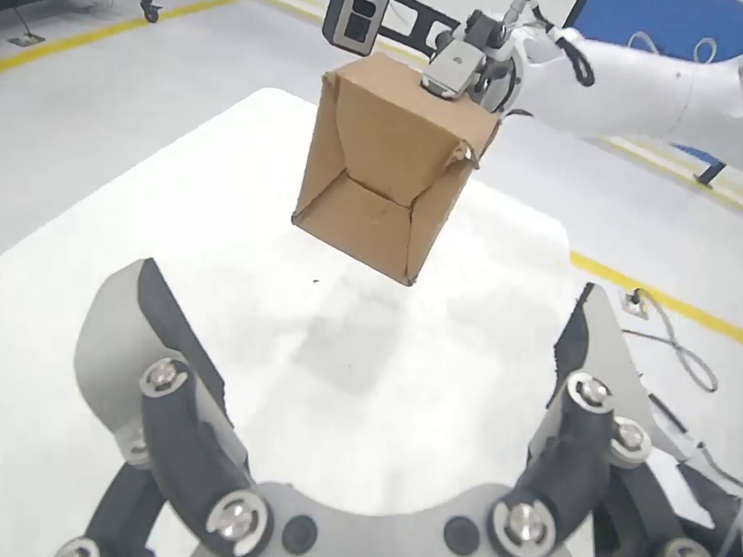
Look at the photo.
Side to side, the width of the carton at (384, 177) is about 7 centimetres.
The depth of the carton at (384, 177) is 18 centimetres.
